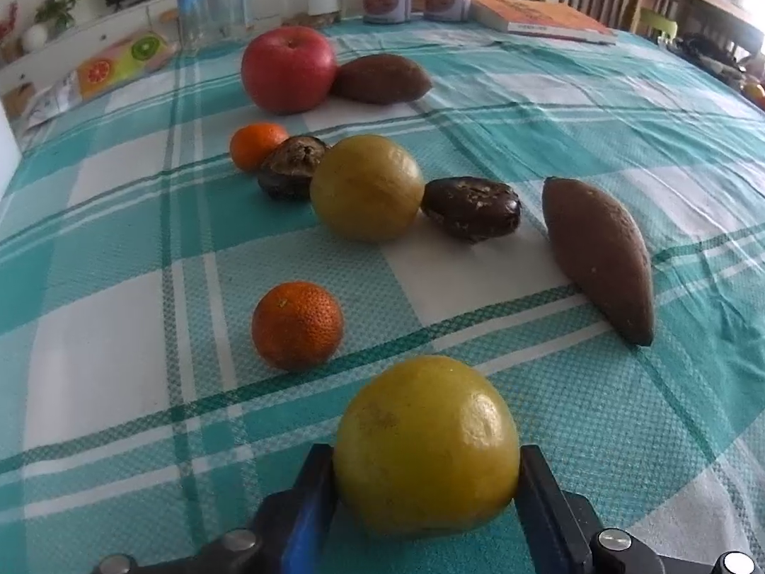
Q: If I push the sweet potato from its left side, will it move away from the centre or toward the centre of the photo?
A: Away from the centre.
Q: Would it be a mistake to say the sweet potato is farther from the camera than the yellow citrus fruit at [427, 442]?
A: No.
Q: If a vertical line swept across the image from left to right, which would it hit last: the sweet potato or the yellow citrus fruit at [427, 442]?
A: The sweet potato.
Q: If a radar at the camera scanned the scene, which of the sweet potato or the yellow citrus fruit at [427, 442] would give the longer echo delay?
A: The sweet potato.
Q: Sorting by position in the frame with the lowest in the image listed first, which of the yellow citrus fruit at [427, 442] or the sweet potato comes first?
A: The yellow citrus fruit.
Q: Turn the picture a quarter turn counterclockwise: would the small orange at [298, 325] be above or below the yellow citrus fruit at [427, 442]?
A: Below.
